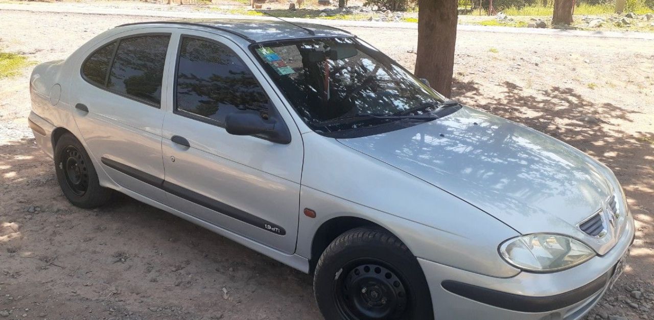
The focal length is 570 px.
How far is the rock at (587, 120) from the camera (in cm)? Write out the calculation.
Opposite edges: (577, 117), (601, 122)
True size: about 35.8 cm
Size in the image = sqrt((601 - 577)^2 + (122 - 117)^2) = 25 px
Distance from the camera = focal length * true size / size in the image = 570 * 35.8 / 25 = 816.2 cm
